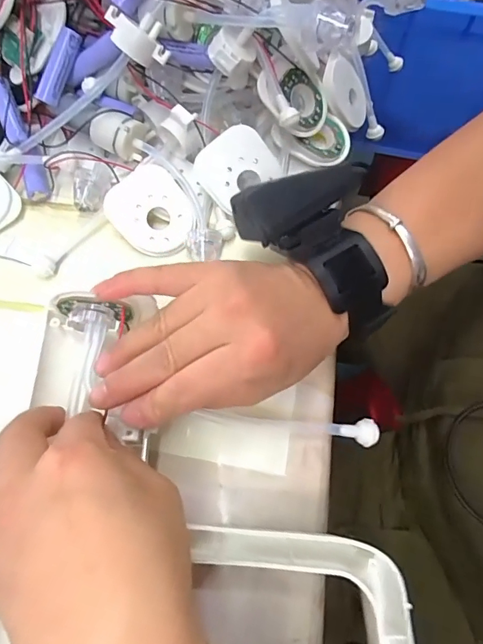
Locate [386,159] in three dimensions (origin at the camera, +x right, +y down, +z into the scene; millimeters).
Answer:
(221, -248, 662)

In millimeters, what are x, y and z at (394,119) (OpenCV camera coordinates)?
(213, -283, 602)

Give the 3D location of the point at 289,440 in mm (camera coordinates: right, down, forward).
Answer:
(26, 64, 250)

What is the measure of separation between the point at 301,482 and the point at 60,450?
0.13 metres

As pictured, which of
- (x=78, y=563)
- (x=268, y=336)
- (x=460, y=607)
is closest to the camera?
(x=78, y=563)

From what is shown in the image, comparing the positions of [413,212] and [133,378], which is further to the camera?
[413,212]

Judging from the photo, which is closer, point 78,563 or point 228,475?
point 78,563

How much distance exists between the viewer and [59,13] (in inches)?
10.87

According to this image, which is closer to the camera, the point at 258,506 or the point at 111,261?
the point at 258,506

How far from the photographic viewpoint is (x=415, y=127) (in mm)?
611

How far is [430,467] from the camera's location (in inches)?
13.65

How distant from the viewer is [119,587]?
0.15 metres

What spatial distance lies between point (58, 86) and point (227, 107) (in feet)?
0.38

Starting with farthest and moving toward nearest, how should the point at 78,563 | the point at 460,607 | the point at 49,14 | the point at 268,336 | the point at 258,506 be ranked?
the point at 460,607
the point at 49,14
the point at 258,506
the point at 268,336
the point at 78,563

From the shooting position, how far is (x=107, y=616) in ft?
0.48

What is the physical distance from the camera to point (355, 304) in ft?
0.76

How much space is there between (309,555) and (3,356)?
0.20m

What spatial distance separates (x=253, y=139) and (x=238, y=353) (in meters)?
0.16

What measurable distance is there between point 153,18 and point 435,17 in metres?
0.36

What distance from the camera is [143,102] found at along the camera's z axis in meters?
0.31

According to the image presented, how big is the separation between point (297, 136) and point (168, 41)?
0.341 feet

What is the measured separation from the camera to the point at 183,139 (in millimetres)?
285

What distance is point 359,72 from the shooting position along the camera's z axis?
1.132 ft
